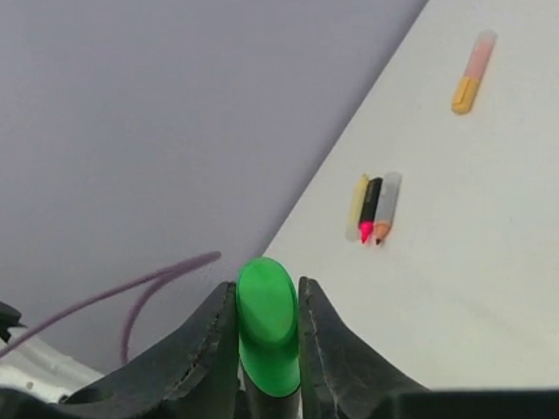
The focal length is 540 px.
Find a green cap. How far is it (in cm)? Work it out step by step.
Position in the image: (266, 298)
Edge pixels: (265, 258), (270, 394)
Span in the image = √((270 − 265)² + (394 − 258)²) = 136 px
Real span ≈ 3.6 cm
Distance from the camera = focal length × real span ÷ span in the image = 540 × 3.6 ÷ 136 = 14.3 cm
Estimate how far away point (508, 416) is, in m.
0.03
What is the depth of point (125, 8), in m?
0.70
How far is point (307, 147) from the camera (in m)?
0.86
